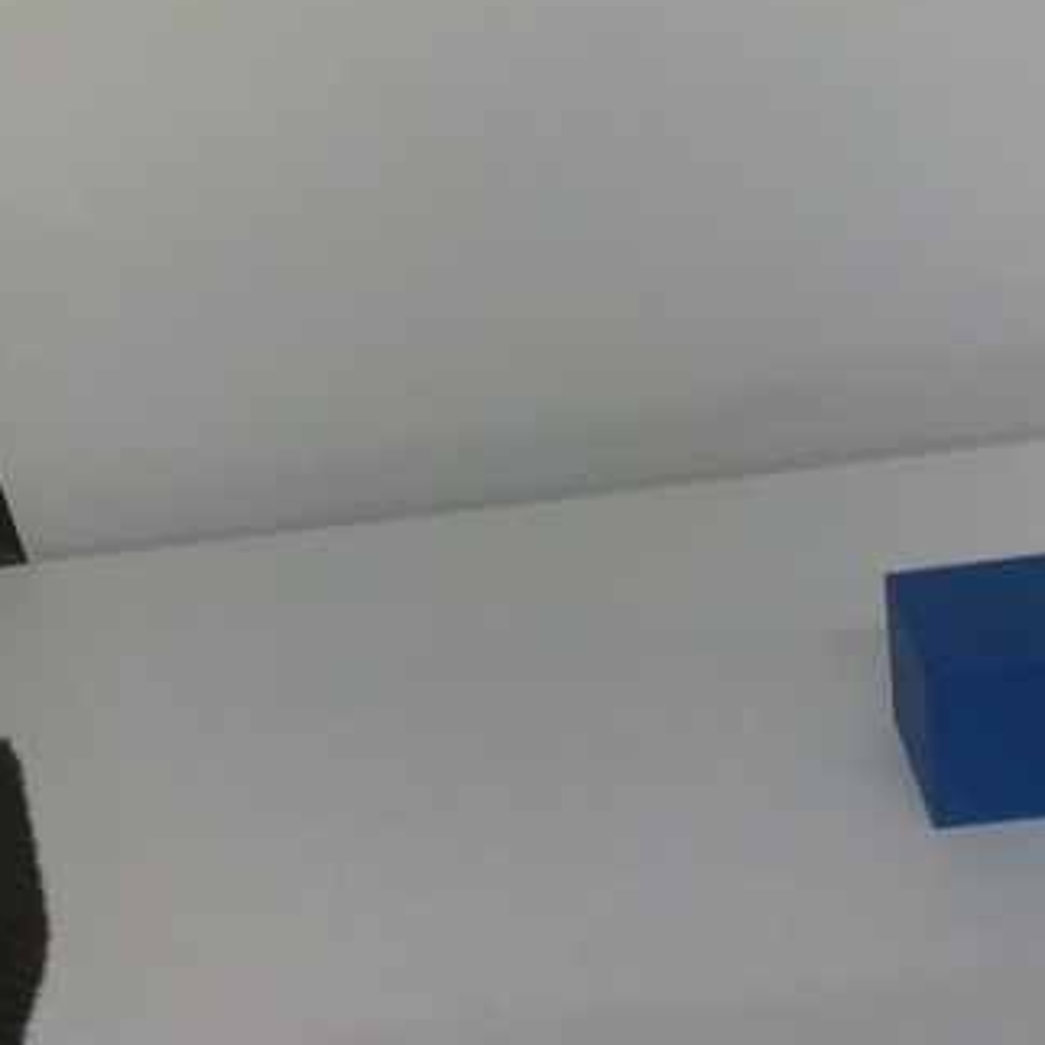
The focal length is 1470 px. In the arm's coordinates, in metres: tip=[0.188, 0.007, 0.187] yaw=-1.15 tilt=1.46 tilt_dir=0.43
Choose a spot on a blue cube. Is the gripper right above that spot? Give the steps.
Blue cube: at (1007, 653)
Going straight down, the gripper lands: below the picture
Offset right in the picture ≈ 0.100 m
Offset up in the picture ≈ 0.215 m
Picture right, in the arm's axes = (cos(yaw), sin(yaw)) = (cos(-1.15), sin(-1.15)) = (0.408, -0.913)
Picture up, in the arm's axes = (-sin(yaw), cos(yaw)) = (0.913, 0.408)
Move = offset right * picture right + offset up * picture up = 0.100 * (0.408, -0.913) + 0.215 * (0.913, 0.408) = (0.237, -0.004) m
New position = tip + move = (0.188, 0.007) + (0.237, -0.004) = (0.425, 0.003) m
Distance to move = sqrt(0.237^2 + (-0.004)^2) = 0.237 m
Lined up (within 0.02 m)? 0.237 >= 0.02, so no
